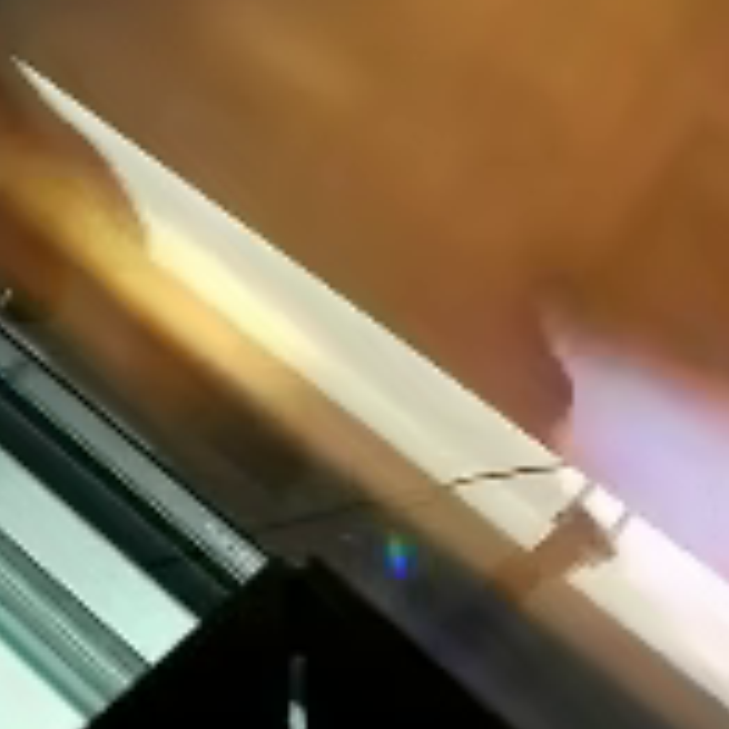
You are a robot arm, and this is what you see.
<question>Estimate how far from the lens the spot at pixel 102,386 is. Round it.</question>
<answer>Estimated at 17 inches.</answer>
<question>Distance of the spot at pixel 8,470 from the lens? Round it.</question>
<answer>About 17 inches.</answer>
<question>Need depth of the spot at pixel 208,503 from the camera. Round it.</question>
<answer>It's roughly 16 inches from the lens.</answer>
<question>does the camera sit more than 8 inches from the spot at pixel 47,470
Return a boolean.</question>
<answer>true</answer>
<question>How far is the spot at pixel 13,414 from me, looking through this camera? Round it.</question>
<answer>Maybe 17 inches.</answer>
